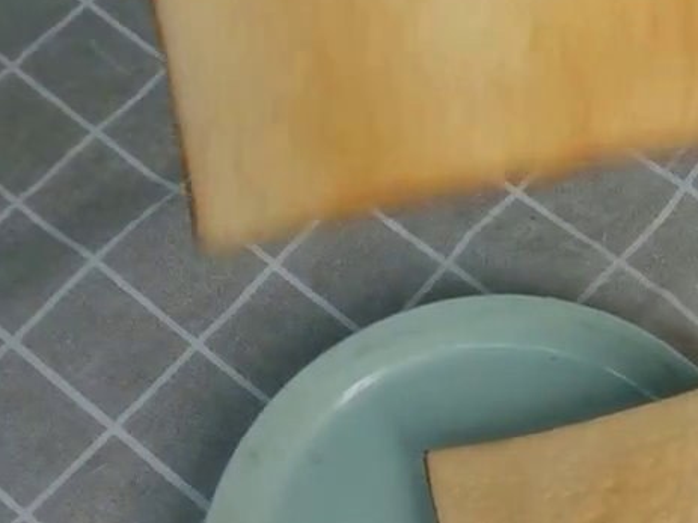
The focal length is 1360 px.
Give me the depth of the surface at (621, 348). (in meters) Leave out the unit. 0.448
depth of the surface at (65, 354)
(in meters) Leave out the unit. 0.504
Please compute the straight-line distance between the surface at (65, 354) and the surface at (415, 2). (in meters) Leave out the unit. 0.285
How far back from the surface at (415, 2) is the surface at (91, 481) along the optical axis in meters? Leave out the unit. 0.228
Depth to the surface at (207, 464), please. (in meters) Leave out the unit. 0.477
